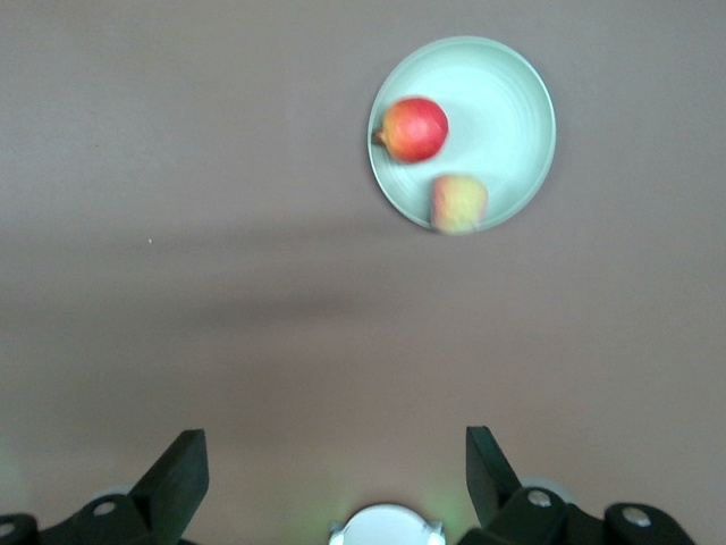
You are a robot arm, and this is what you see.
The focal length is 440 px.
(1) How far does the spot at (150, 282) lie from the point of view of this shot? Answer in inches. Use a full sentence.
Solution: The spot at (150, 282) sits 24.8 in from the camera.
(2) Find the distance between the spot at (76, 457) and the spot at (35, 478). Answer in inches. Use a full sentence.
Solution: Measured in 3D, the distance from the spot at (76, 457) to the spot at (35, 478) is 3.5 in.
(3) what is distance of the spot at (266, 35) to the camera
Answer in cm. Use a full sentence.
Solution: The spot at (266, 35) is at a depth of 53.5 cm.
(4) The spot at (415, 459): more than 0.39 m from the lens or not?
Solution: yes
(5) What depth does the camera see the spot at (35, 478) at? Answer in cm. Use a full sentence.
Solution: The camera sees the spot at (35, 478) at a depth of 73.3 cm.
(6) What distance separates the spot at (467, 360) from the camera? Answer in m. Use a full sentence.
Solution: The spot at (467, 360) lies at roughly 0.631 m from the camera.
